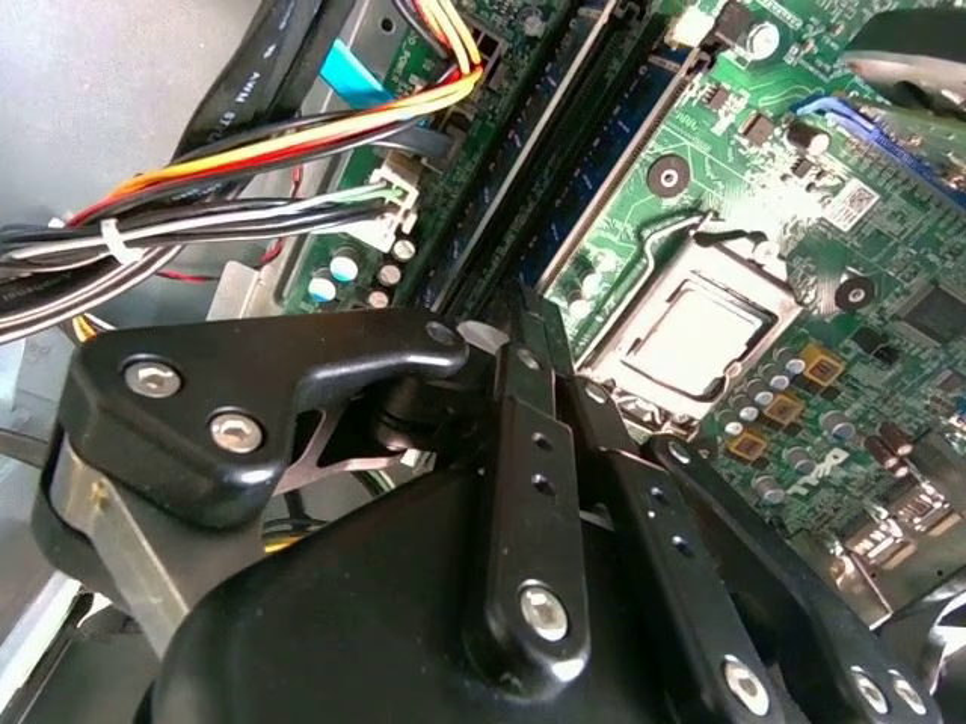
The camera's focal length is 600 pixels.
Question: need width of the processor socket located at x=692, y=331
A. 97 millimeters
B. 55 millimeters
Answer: B

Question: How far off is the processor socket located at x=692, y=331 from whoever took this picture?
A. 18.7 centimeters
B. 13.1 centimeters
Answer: A

